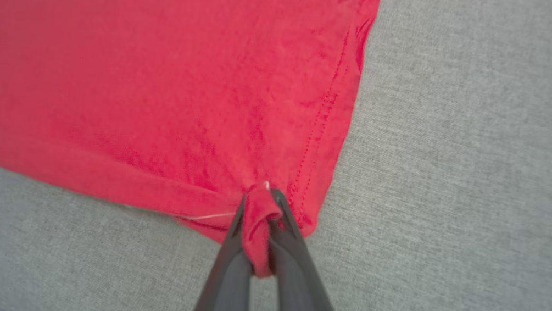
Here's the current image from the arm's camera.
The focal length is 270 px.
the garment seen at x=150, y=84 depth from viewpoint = 6.3 in
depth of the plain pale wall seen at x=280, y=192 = Can't see any plain pale wall
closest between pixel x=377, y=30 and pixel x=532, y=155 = Pixel x=532, y=155
